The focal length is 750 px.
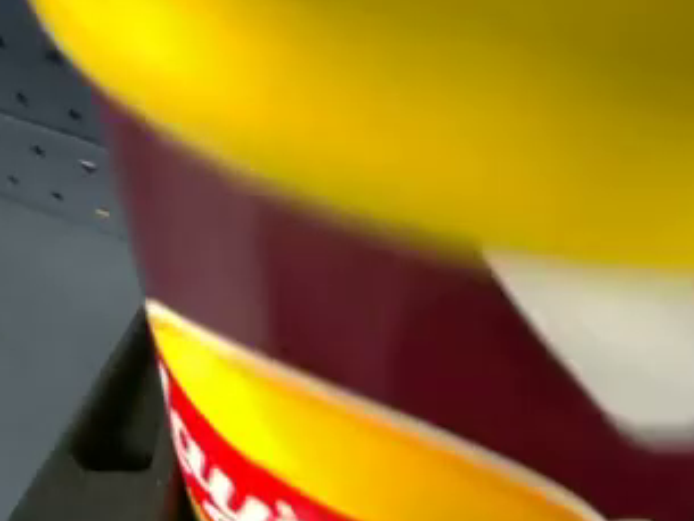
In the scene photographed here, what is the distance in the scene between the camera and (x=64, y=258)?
0.30m

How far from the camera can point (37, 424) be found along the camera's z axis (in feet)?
0.81

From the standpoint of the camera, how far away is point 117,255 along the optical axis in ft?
0.99

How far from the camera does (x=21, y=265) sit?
297 mm

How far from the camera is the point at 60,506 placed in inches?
3.01

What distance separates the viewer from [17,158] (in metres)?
0.29

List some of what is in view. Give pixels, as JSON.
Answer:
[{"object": "can", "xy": [394, 415]}]

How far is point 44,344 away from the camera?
0.888 ft

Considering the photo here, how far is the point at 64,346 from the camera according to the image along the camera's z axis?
27.0 cm

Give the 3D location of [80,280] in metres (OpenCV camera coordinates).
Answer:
(-0.105, 0.008, 0.292)
